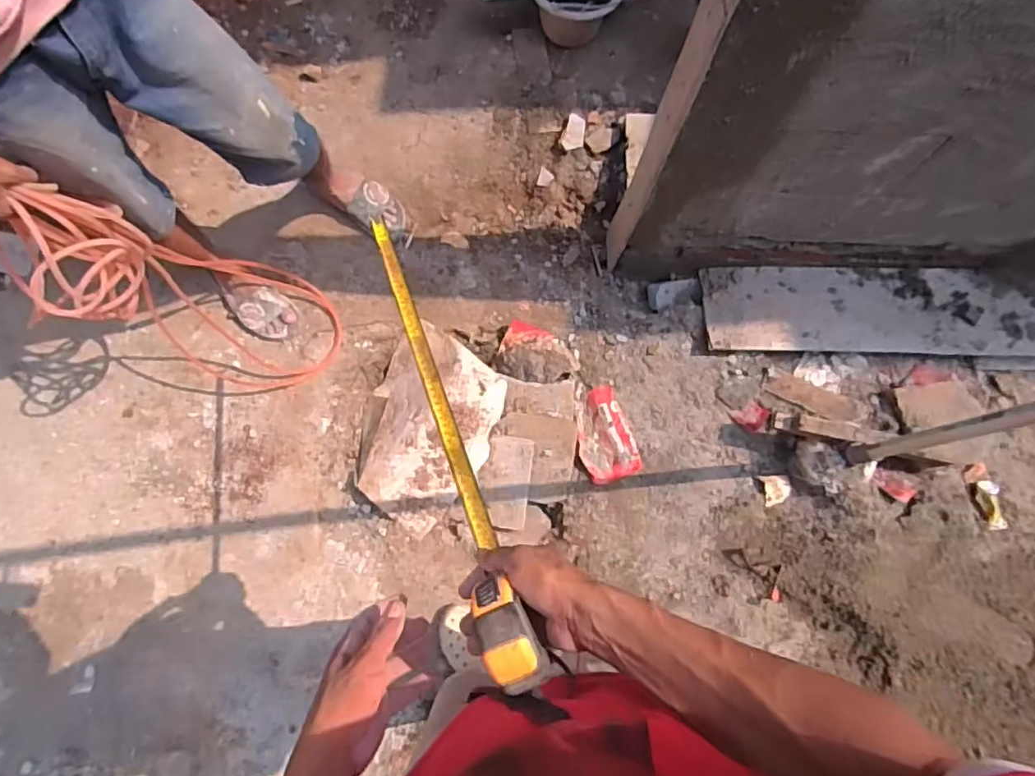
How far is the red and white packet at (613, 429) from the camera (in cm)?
145.9
